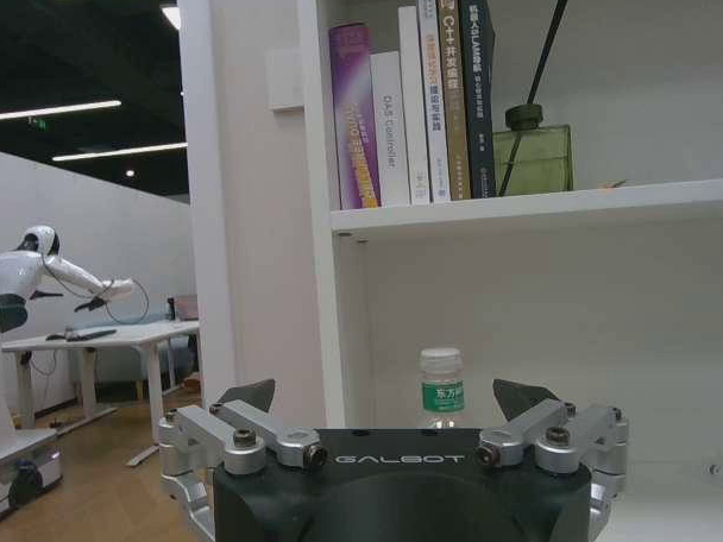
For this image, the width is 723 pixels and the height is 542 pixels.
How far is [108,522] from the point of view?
6.522ft

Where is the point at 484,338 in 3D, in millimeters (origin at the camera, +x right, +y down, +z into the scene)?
(172, 95, 655)

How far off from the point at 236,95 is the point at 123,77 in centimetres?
545.6

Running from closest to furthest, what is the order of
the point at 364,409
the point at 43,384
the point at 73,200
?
the point at 364,409 < the point at 43,384 < the point at 73,200

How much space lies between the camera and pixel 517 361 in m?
0.650

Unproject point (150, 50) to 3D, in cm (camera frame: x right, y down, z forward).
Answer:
(-242.4, -253.3, 537.3)

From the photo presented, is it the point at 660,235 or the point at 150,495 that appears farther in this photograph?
the point at 150,495

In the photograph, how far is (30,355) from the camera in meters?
2.953

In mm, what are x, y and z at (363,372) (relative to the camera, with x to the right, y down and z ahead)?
(2, 127, 582)

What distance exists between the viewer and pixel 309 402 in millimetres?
695

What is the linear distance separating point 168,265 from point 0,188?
1.959m

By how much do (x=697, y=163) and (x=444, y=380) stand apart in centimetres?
47.5

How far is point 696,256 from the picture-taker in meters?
0.619

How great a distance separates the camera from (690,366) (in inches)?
24.46

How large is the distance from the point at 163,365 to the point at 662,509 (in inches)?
166.46

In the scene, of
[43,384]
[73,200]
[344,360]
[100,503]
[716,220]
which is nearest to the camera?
[344,360]

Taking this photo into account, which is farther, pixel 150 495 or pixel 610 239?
pixel 150 495

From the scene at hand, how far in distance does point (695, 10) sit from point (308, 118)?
21.80 inches

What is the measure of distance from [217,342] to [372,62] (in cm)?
45.5

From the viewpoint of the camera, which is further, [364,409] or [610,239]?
[610,239]

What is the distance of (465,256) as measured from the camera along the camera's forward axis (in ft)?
2.153

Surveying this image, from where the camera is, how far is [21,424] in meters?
2.906

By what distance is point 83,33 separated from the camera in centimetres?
437.7
